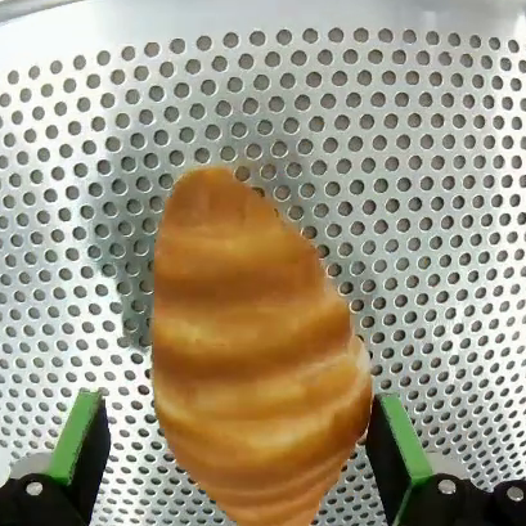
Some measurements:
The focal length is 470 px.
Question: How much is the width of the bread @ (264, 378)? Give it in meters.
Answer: Roughly 0.060 m.

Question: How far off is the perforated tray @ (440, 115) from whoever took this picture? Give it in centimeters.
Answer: Roughly 13.8 cm.

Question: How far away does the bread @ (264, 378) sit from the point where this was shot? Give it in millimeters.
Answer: Roughly 118 mm.

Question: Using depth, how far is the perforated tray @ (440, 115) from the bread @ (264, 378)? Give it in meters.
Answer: Roughly 0.101 m.

